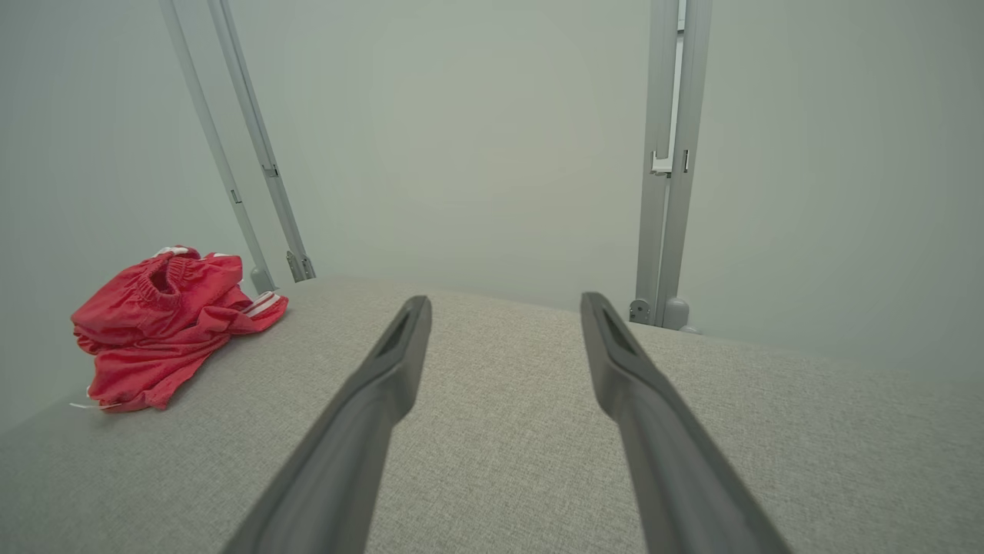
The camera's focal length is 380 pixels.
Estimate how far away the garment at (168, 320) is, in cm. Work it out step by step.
Actual size: about 12.3 cm
Edge pixels: (127, 268), (201, 363)
Size in the image = sqrt((201 - 127)^2 + (363 - 268)^2) = 120 px
Depth = focal length * actual size / size in the image = 380 * 12.3 / 120 = 39.0 cm
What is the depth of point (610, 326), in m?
0.097
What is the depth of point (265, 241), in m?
1.069
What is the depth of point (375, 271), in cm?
102.7
